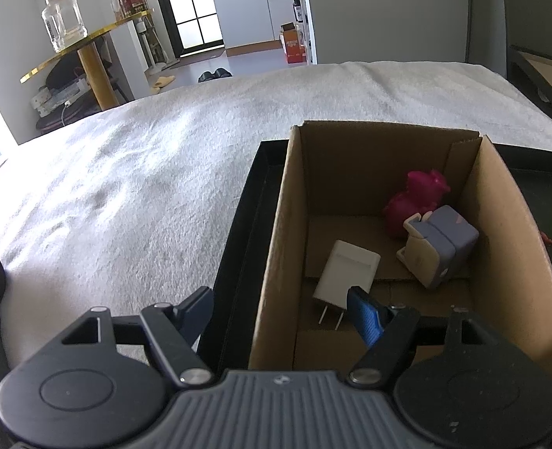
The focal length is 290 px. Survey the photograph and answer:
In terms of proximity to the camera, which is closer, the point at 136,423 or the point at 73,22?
the point at 136,423

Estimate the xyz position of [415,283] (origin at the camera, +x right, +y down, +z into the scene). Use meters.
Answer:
(0.109, 0.047, 0.207)

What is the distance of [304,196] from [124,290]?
0.195 meters

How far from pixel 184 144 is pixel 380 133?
0.348 meters

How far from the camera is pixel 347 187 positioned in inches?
9.43

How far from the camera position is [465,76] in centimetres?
47.6

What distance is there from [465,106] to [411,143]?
0.341m

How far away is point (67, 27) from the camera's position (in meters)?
0.551

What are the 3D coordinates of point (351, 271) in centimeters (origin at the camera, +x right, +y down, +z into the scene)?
(5.3, 3.3, 19.9)

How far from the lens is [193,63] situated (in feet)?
8.301

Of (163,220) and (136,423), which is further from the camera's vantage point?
(163,220)

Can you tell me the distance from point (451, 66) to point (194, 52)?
3041mm

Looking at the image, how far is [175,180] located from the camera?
0.373 metres

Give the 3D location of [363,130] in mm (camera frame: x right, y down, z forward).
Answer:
(64, -69, 200)

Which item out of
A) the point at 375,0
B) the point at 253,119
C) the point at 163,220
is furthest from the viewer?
the point at 375,0

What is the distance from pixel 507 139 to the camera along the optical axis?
12.93 inches

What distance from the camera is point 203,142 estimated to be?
444 mm

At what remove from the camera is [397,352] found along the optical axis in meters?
0.068

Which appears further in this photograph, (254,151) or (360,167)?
(254,151)

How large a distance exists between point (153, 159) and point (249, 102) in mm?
216

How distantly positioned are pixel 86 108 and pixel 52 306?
1.316m

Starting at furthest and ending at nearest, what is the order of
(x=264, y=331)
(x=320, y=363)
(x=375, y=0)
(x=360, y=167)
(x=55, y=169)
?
1. (x=375, y=0)
2. (x=55, y=169)
3. (x=360, y=167)
4. (x=320, y=363)
5. (x=264, y=331)

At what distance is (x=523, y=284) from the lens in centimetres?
12.3
